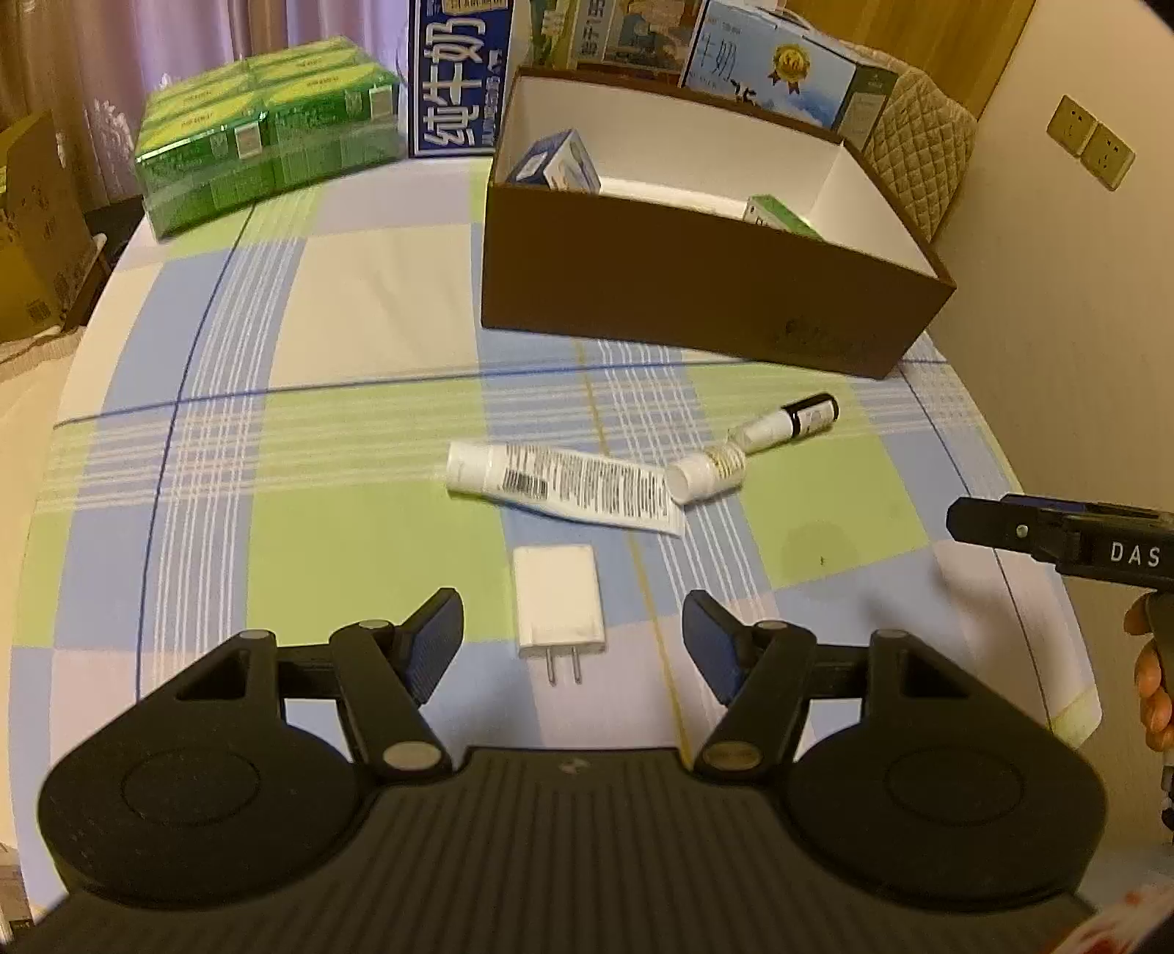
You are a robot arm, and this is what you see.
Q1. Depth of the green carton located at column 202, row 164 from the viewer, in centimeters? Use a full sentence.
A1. The estimated depth of the green carton located at column 202, row 164 from the camera is 35.2 centimeters.

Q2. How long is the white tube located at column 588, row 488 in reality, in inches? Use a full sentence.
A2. Measured end to end, the white tube located at column 588, row 488 is approximately 5.3 inches.

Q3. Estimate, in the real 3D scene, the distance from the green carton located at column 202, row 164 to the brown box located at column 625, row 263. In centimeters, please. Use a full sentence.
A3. distance from the green carton located at column 202, row 164 to the brown box located at column 625, row 263 is roughly 39.6 centimeters

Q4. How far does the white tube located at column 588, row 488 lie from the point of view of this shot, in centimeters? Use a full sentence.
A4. Looking through the camera, the white tube located at column 588, row 488 is about 31.4 centimeters away.

